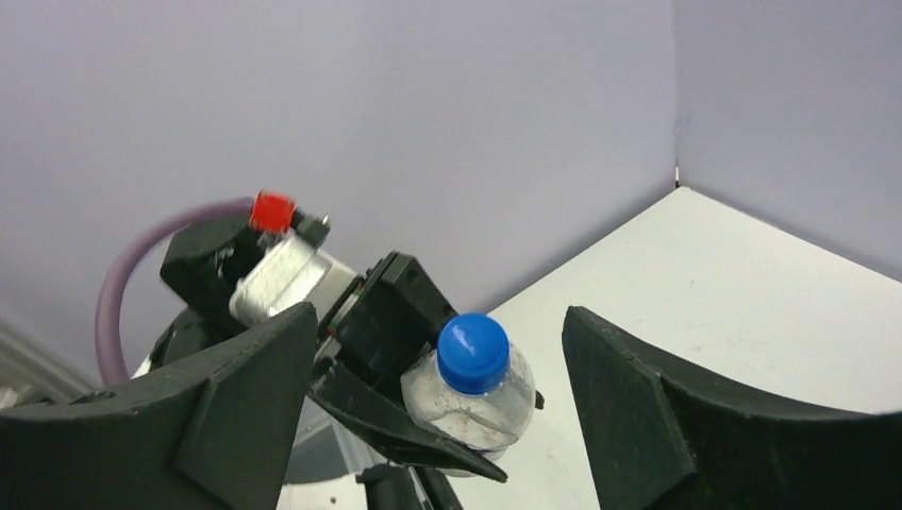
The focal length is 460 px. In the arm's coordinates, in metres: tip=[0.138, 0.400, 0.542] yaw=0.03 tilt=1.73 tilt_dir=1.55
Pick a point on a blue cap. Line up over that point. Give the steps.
Blue cap: at (474, 347)
Where the gripper would land: (477, 387)
Error right in the image ≈ 0.002 m
Error up in the image ≈ 0.012 m
Image right, in the arm's axes = (cos(yaw), sin(yaw)) = (cos(0.03), sin(0.03)) = (1.000, 0.030)
Image up, in the arm's axes = (-sin(yaw), cos(yaw)) = (-0.030, 1.000)
Move = error right × image right + error up × image up = 0.002 × (1.000, 0.030) + 0.012 × (-0.030, 1.000) = (0.002, 0.012) m
New position = tip + move = (0.138, 0.400) + (0.002, 0.012) = (0.140, 0.412) m
Distance to move = √(0.002² + 0.012²) = 0.012 m
Already lined up (within 0.02 m)? 0.012 < 0.02, so yes
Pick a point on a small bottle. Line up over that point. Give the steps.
Small bottle: at (468, 387)
Where the gripper would land: (477, 387)
Error right in the image ≈ -0.005 m
Error up in the image ≈ 0.004 m
Image right, in the arm's axes = (cos(yaw), sin(yaw)) = (cos(0.03), sin(0.03)) = (1.000, 0.030)
Image up, in the arm's axes = (-sin(yaw), cos(yaw)) = (-0.030, 1.000)
Move = error right × image right + error up × image up = -0.005 × (1.000, 0.030) + 0.004 × (-0.030, 1.000) = (-0.005, 0.004) m
New position = tip + move = (0.138, 0.400) + (-0.005, 0.004) = (0.133, 0.404) m
Distance to move = √((-0.005)² + 0.004²) = 0.006 m
Already lined up (within 0.02 m)? 0.006 < 0.02, so yes
